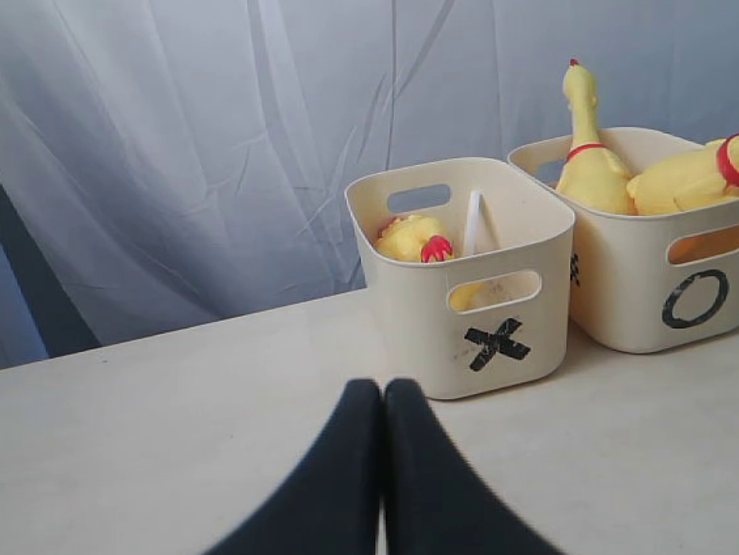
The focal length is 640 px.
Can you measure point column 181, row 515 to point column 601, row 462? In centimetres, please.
31.8 centimetres
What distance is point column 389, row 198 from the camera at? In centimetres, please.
73.4 centimetres
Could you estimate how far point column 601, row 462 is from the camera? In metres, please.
0.488 metres
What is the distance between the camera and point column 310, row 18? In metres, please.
0.769 metres
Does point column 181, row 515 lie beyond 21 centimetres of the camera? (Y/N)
Y
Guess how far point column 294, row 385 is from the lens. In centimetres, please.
62.8 centimetres
